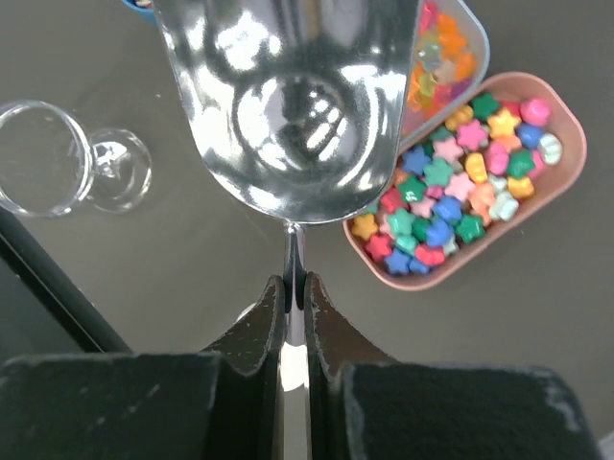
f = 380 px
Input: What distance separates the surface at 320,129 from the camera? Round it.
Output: Roughly 10 cm.
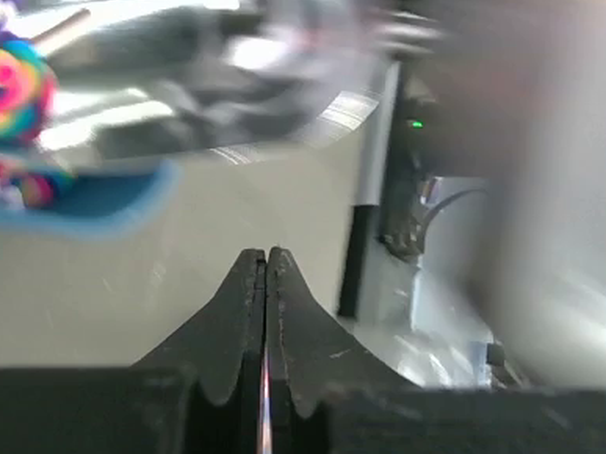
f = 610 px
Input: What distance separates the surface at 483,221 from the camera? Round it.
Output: Roughly 6 cm.
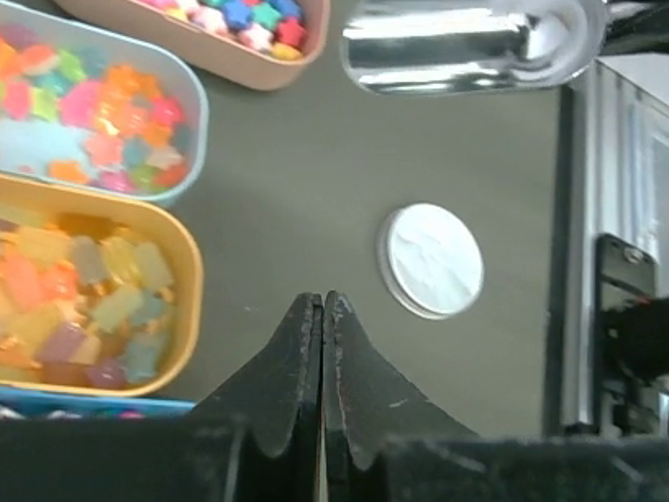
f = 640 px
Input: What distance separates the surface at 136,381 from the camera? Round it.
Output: Roughly 33 cm.
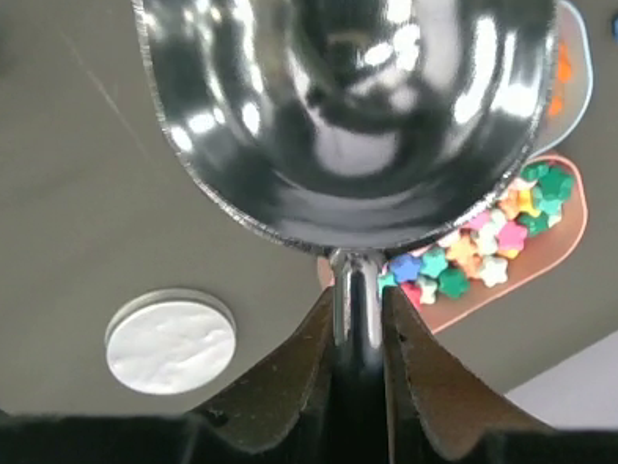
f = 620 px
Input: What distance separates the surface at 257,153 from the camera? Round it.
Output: Roughly 9 cm.
